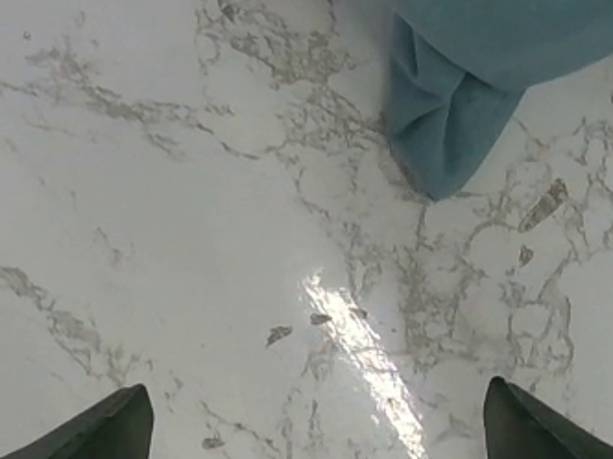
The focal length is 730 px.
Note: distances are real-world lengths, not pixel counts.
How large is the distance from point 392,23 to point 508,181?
0.080 metres

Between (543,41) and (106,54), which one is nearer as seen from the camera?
(543,41)

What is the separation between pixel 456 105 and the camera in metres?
0.286

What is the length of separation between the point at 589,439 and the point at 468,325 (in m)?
0.202

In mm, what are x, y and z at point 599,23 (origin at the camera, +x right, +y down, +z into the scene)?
(100, -70, 253)

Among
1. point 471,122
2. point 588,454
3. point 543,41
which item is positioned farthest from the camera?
point 471,122

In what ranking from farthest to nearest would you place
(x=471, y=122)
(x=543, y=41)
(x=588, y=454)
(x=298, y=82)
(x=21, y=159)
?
(x=21, y=159) > (x=298, y=82) > (x=471, y=122) > (x=543, y=41) > (x=588, y=454)

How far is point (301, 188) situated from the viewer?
0.314 m

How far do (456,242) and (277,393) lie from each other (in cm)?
10.5

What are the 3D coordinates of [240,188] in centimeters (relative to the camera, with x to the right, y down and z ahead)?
(-2.8, -1.7, 31.8)

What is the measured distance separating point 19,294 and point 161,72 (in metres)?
0.122

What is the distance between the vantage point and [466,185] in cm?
30.4

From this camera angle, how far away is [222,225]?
1.054 feet

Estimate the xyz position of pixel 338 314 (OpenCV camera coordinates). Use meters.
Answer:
(0.014, 0.038, 0.317)

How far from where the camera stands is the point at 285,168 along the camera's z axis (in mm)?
315

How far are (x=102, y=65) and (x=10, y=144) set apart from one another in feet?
0.185

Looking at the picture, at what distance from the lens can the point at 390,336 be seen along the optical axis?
315 millimetres

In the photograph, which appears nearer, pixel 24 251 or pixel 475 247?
pixel 475 247

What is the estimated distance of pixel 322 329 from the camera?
0.319 meters

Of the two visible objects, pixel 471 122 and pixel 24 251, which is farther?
pixel 24 251

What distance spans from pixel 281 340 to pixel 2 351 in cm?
13.6

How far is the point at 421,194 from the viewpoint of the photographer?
307 millimetres

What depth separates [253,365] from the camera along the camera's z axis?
0.325 meters
